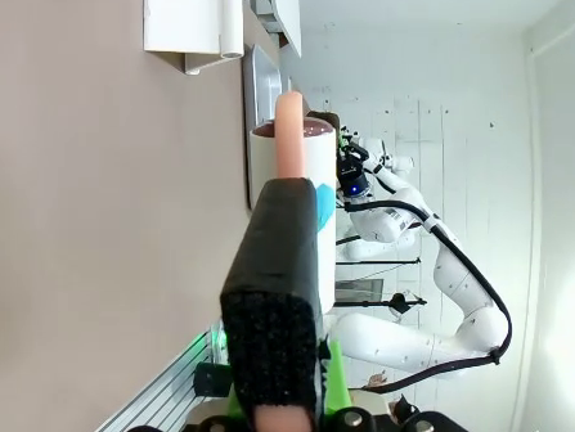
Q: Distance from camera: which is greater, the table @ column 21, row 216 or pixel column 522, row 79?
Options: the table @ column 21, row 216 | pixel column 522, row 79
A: pixel column 522, row 79
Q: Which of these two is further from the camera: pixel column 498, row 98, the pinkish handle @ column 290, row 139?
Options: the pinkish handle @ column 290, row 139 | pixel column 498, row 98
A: pixel column 498, row 98
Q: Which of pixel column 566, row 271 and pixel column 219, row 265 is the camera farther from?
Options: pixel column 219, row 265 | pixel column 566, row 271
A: pixel column 566, row 271
